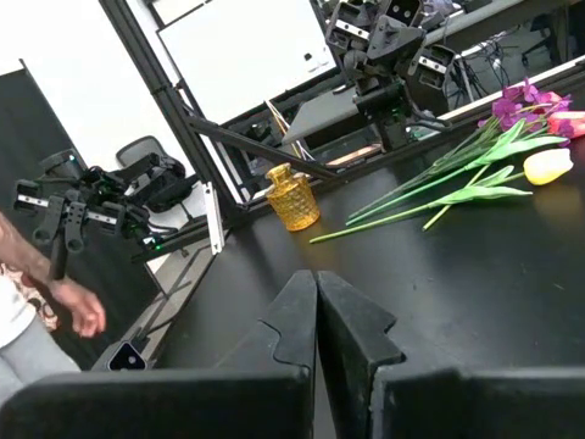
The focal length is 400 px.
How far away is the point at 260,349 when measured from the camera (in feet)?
0.208

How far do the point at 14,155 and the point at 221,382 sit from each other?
2.569m

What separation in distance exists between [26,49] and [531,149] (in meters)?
2.781

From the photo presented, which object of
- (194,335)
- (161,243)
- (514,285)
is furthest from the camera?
(161,243)

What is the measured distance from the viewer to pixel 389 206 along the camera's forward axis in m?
0.584

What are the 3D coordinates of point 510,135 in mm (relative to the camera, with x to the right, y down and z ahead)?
(289, -111, 528)

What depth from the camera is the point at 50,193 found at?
0.724m

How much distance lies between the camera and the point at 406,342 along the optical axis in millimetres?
67

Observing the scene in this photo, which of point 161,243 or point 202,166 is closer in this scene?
point 202,166

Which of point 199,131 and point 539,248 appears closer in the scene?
point 539,248

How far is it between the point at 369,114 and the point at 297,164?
0.532 ft

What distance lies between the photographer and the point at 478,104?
2.563 feet

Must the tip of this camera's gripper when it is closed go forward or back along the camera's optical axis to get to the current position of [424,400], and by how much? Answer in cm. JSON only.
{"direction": "back", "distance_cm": 6.4}

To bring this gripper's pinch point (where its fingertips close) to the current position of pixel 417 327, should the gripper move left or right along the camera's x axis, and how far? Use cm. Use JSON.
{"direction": "right", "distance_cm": 9.9}

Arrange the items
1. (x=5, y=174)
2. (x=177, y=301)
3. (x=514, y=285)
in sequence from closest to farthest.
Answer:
(x=514, y=285) → (x=177, y=301) → (x=5, y=174)

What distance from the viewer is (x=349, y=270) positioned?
1.556 feet

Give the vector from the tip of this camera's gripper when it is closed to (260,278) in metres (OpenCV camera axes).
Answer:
(-0.054, 0.066, 0.455)

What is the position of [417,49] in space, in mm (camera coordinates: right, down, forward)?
(160, -217, 505)

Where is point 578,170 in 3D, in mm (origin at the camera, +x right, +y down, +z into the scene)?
(316, -55, 440)

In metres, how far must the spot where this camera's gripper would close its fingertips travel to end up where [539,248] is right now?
0.327

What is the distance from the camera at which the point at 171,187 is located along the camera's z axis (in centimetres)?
99.0

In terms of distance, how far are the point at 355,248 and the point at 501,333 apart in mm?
237

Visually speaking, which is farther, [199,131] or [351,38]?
[199,131]

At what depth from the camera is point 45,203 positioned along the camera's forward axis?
71.1 centimetres

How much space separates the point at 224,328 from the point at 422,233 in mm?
265

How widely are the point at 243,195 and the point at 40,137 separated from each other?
193.0 cm

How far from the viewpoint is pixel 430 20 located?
101.0 cm
